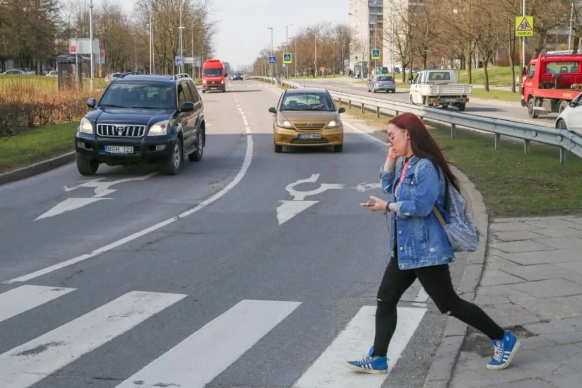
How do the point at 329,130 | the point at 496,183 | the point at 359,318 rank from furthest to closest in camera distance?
the point at 329,130 > the point at 496,183 > the point at 359,318

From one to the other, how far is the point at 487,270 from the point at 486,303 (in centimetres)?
116

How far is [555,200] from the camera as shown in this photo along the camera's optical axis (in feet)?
36.2

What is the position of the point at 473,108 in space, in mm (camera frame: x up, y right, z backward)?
(4340, 9234, -40281)

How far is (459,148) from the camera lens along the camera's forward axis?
60.1 feet

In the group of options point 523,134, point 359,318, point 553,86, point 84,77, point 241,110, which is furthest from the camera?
point 84,77

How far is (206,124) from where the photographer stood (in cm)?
3197

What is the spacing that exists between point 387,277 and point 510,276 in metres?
2.79

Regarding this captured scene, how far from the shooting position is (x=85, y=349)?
5.49 meters

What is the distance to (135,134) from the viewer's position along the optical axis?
15.2 metres

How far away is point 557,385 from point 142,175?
12.5 metres

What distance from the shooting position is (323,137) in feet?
65.2

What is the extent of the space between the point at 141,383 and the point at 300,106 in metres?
16.5

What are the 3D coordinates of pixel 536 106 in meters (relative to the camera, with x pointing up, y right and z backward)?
(3.38, 9.54, -30.86)

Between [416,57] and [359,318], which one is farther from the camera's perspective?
[416,57]

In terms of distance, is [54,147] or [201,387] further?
[54,147]

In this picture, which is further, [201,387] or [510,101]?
[510,101]

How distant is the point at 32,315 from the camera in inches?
251

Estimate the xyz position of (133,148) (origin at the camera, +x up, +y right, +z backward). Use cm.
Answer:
(87, -300, -1512)

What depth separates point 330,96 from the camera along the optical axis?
21.5m

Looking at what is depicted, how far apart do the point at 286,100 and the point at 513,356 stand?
16776 mm

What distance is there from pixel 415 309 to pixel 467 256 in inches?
75.1

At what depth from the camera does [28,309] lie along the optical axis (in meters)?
6.56
